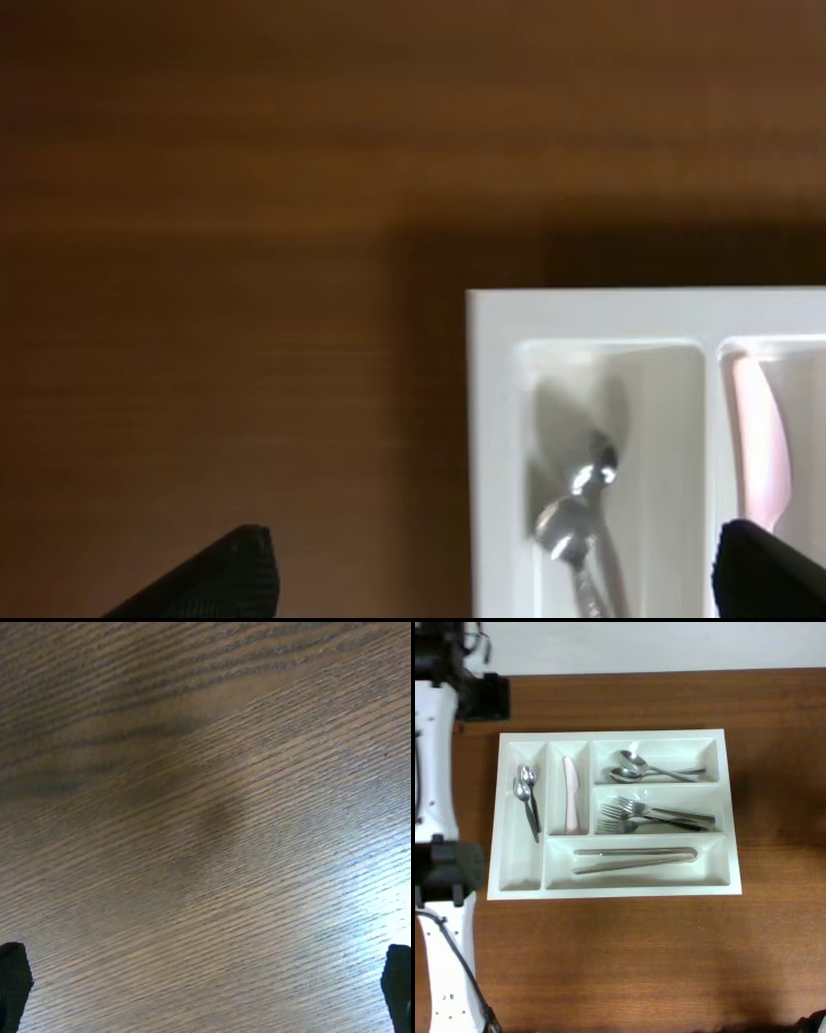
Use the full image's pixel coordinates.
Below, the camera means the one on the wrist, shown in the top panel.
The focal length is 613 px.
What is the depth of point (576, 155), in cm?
28.5
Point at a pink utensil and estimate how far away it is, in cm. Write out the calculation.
Location: (761, 452)
Edges: (736, 445), (788, 439)
Size in the image = sqrt((788 - 736)^2 + (445 - 439)^2) = 52 px
Real size: about 2.4 cm
Distance from the camera = focal length * real size / size in the image = 613 * 2.4 / 52 = 28.3 cm
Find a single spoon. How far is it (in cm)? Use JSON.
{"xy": [576, 529], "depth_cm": 28.7}
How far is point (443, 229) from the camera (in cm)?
28.5
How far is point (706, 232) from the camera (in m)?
0.29
